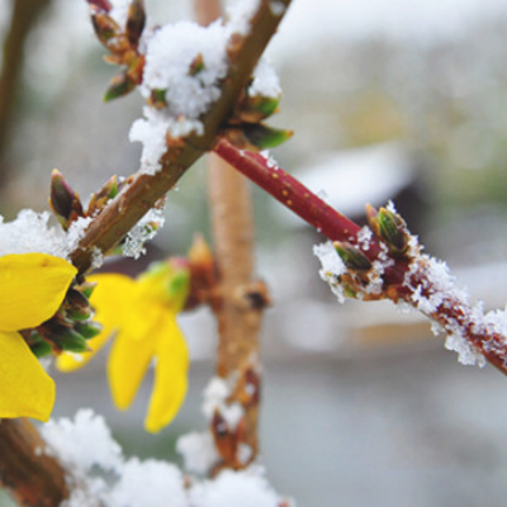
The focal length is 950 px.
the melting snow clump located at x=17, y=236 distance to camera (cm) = 12.5
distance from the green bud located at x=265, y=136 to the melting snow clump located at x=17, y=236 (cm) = 3.7
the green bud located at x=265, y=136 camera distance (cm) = 10.7
